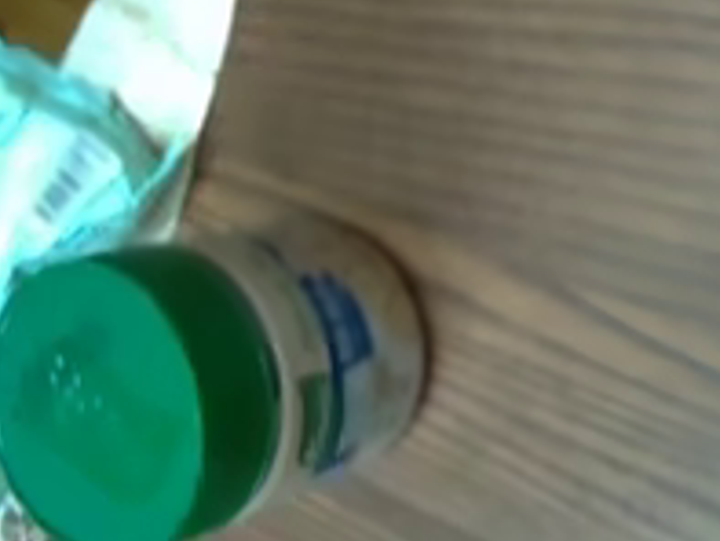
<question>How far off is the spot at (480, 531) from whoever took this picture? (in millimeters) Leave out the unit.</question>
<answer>311</answer>
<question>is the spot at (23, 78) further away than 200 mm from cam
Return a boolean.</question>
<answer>True</answer>
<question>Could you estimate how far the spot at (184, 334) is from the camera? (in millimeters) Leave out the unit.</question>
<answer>251</answer>
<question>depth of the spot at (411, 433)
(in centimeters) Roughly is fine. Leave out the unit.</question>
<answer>32</answer>
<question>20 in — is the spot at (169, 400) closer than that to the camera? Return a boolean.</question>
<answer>True</answer>
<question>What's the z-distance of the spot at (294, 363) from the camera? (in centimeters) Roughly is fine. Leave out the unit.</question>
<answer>27</answer>
